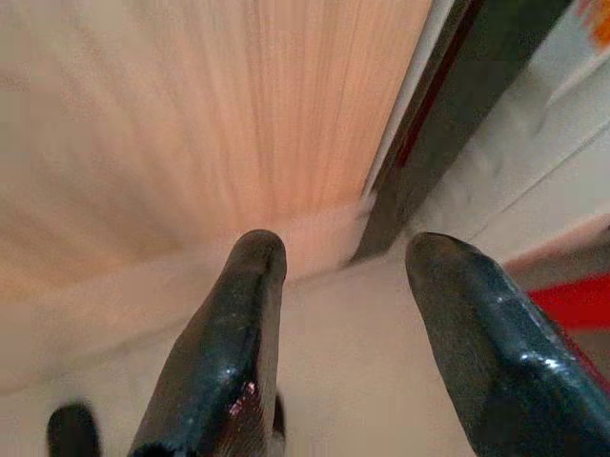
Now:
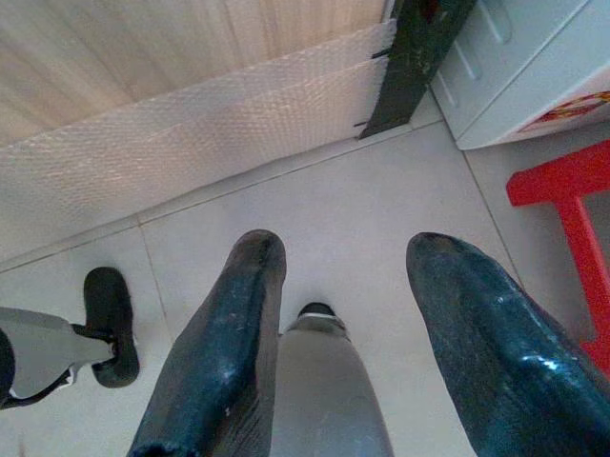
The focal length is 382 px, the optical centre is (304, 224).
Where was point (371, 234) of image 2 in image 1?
[354, 363]
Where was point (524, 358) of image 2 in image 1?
on the gripper
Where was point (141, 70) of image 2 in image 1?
[154, 238]
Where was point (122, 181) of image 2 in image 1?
[115, 316]
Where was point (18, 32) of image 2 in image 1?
[58, 223]
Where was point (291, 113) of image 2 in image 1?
hidden
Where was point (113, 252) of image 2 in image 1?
[93, 383]
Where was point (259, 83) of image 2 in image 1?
hidden
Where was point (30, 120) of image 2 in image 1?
[45, 278]
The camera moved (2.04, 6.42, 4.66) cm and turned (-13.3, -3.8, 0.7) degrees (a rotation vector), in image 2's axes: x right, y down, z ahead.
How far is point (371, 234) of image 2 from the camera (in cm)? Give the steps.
Match in image 1: (354, 363)
Lens distortion: small
With the camera's turn undone = (354, 363) rotated by (13.3, 3.8, -0.7) degrees = (378, 269)
Disparity in y = 269 - 234 = 35 px
Pixels from centre = 269 - 224 = 45 px
Depth = (focal length * move down - pixels from centre * move ahead) / disparity = (382 * 6.42 - 45 * 4.66) / 35 = (2452.44 - 209.7) / 35 = 2242.74 / 35 = 64.1 cm
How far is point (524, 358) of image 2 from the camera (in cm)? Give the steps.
Match in image 1: it moves with the camera, so can't triangulate
Depth ~ 5.7 cm
